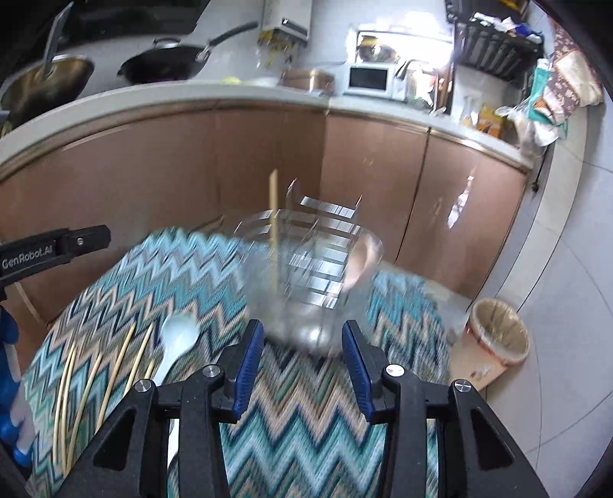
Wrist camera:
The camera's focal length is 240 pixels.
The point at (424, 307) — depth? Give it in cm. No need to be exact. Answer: 34 cm.
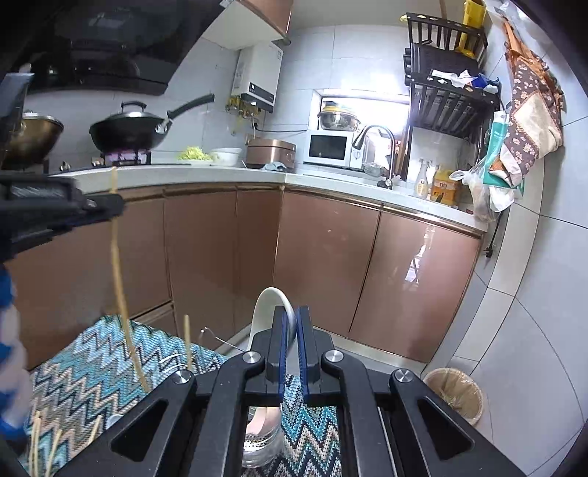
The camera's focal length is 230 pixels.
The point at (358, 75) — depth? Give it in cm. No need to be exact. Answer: 113 cm.
